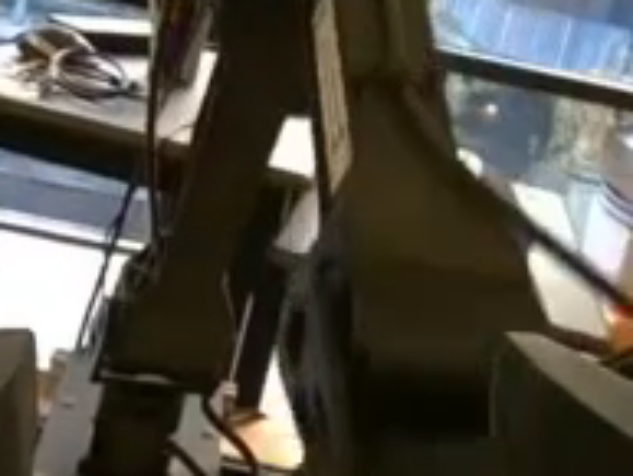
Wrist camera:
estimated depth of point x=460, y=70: 3.59 m
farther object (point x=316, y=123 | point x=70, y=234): Point x=70, y=234
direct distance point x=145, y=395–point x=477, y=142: 3.07 m
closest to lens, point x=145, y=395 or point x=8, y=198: Point x=145, y=395
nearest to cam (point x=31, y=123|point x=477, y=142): Point x=31, y=123
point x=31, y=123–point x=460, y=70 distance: 2.64 m
